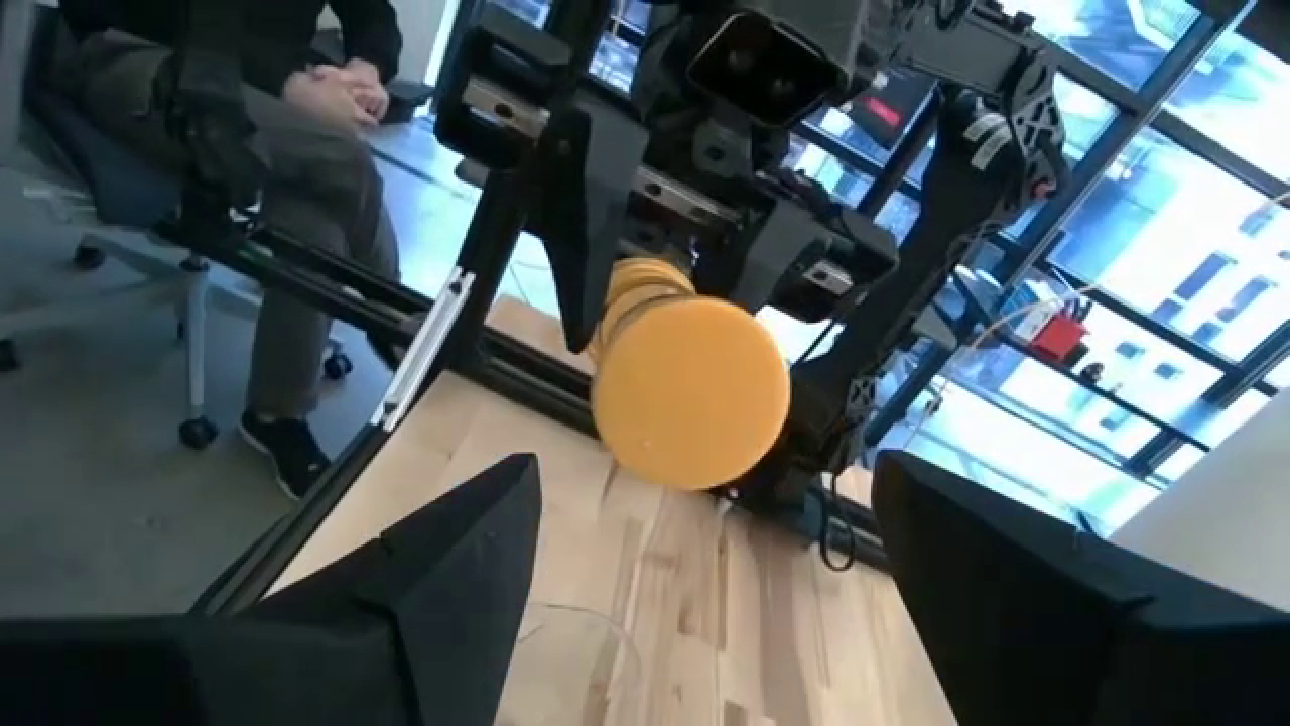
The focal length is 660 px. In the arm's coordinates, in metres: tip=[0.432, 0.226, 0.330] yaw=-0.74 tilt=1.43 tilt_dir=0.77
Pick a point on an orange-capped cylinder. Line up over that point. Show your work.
Orange-capped cylinder: pixel (692, 370)
Where the gripper would land: below the picture
Error right in the picture ≈ -0.003 m
Error up in the picture ≈ 0.033 m
Picture right, in the arm's axes = (cos(yaw), sin(yaw)) = (cos(-0.74), sin(-0.74)) = (0.738, -0.674)
Picture up, in the arm's axes = (-sin(yaw), cos(yaw)) = (0.674, 0.738)
Move = error right × picture right + error up × picture up = -0.003 × (0.738, -0.674) + 0.033 × (0.674, 0.738) = (0.020, 0.026) m
Target = tip + move = (0.432, 0.226) + (0.020, 0.026) = (0.452, 0.252) m
Distance to move = √(0.020² + 0.026²) = 0.033 m
Lined up before the move (within 0.02 m)? 0.033 ≥ 0.02, so no
